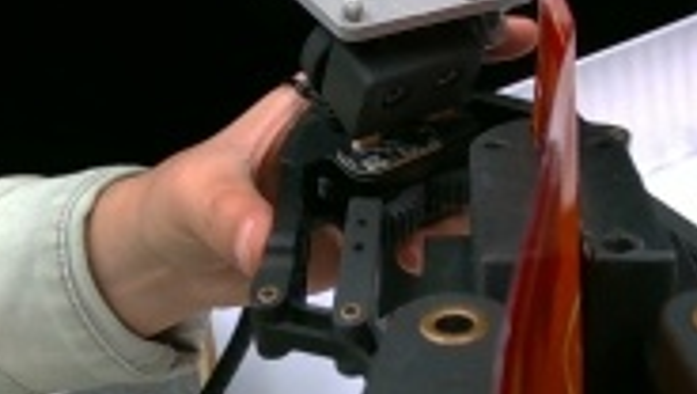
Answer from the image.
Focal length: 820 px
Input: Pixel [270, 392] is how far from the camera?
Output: Approx. 46.0 centimeters.
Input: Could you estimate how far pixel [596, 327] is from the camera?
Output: Approx. 7.8 centimeters.
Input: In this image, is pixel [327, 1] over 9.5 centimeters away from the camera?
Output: Yes.
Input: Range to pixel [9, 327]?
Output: Approx. 35.2 centimeters.
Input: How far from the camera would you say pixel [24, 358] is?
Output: Approx. 35.7 centimeters.
